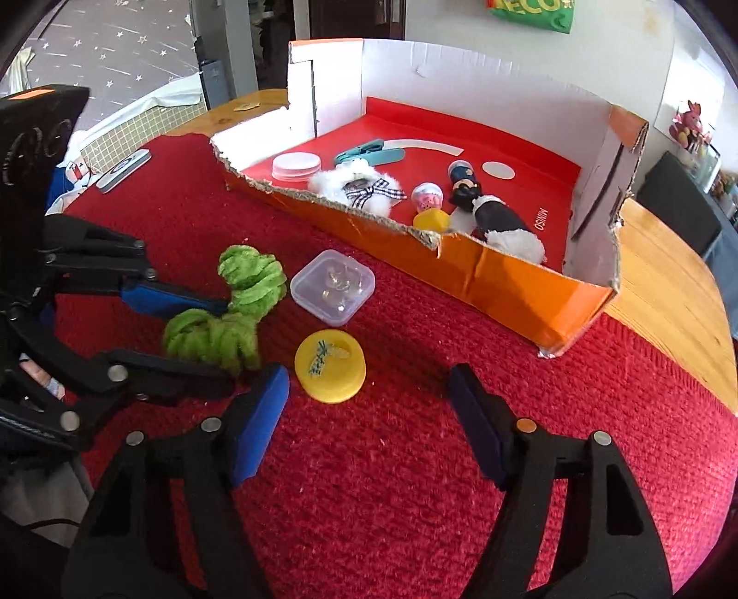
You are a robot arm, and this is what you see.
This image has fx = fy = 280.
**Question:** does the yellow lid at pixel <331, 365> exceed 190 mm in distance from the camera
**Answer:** no

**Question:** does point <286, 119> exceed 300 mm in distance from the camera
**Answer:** no

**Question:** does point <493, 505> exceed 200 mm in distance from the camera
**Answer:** no

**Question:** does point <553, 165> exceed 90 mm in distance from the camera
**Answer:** yes

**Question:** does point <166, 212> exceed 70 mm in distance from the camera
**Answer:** yes

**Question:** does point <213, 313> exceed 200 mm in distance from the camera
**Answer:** no

